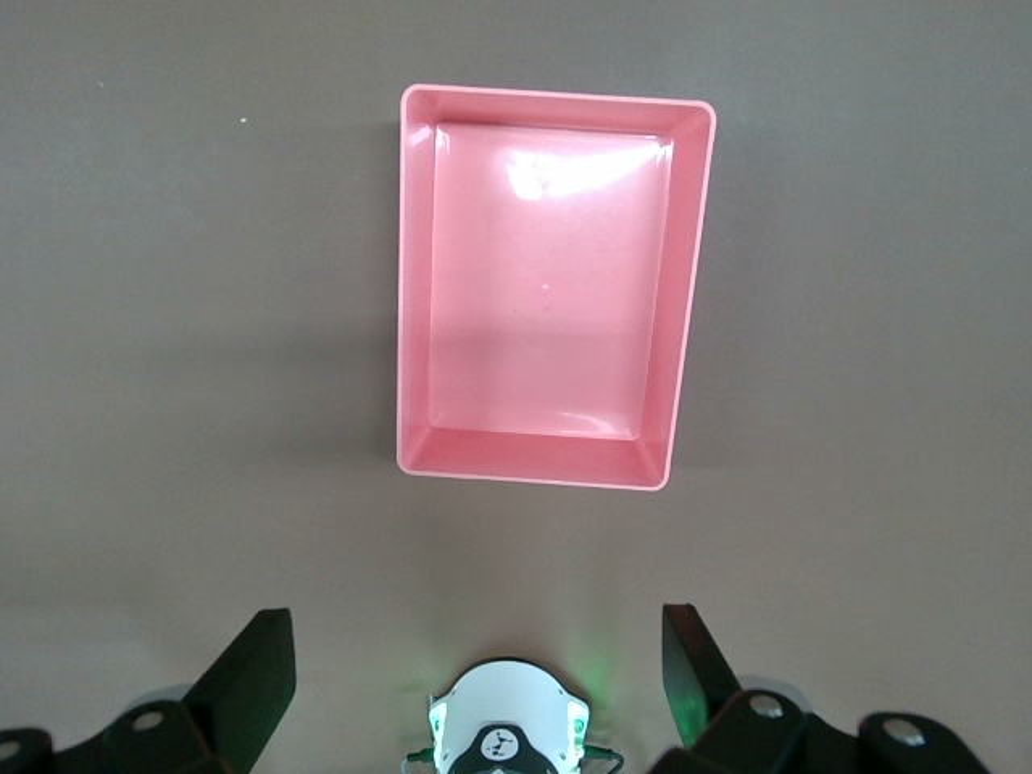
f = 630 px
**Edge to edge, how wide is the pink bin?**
243 millimeters

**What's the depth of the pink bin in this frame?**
584 millimeters

